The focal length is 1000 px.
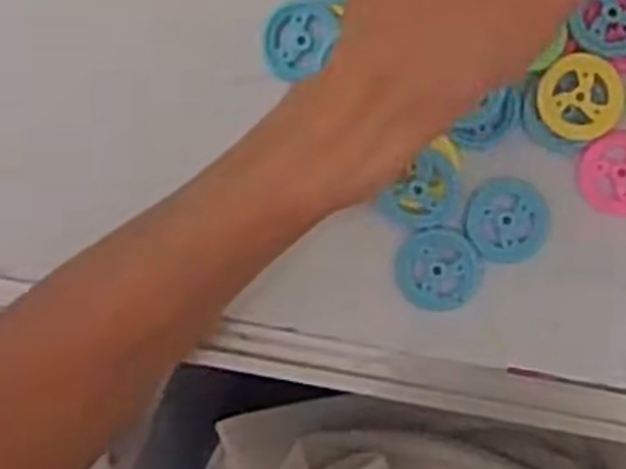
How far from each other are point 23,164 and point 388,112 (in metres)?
0.197

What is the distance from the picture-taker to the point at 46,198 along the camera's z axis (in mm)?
423

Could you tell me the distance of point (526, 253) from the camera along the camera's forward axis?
0.355 meters

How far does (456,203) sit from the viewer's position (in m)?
0.356

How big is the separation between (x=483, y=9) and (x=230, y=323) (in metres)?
0.169

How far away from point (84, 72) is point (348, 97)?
0.576 feet

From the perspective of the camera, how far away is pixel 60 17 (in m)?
0.404

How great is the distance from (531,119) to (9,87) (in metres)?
0.199

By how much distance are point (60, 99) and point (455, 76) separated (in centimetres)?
20.5

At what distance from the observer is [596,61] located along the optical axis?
0.338m

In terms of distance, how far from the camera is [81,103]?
1.372 feet

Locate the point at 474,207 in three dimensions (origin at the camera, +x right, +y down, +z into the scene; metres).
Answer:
(0.059, -0.010, 0.356)

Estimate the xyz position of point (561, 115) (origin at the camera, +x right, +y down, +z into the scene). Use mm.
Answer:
(88, -42, 343)

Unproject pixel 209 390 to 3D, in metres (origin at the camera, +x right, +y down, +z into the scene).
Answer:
(-0.059, 0.094, 0.618)

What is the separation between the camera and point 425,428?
472 millimetres

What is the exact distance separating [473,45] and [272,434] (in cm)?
29.4

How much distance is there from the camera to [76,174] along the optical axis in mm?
427

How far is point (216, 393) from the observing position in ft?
2.022
